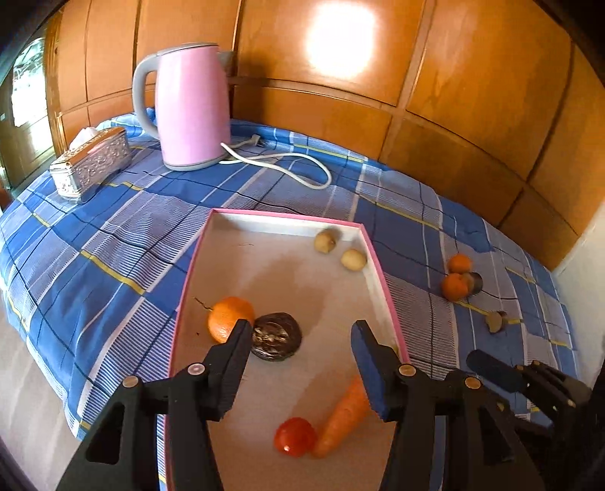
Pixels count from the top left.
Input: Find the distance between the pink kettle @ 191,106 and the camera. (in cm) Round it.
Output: 29
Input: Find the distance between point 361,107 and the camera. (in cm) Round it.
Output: 40
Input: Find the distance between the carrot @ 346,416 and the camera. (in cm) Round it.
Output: 14
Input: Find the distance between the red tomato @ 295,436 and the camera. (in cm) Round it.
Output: 12
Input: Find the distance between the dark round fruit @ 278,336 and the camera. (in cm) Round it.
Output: 17
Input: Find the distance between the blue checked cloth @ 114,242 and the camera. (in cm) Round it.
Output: 24
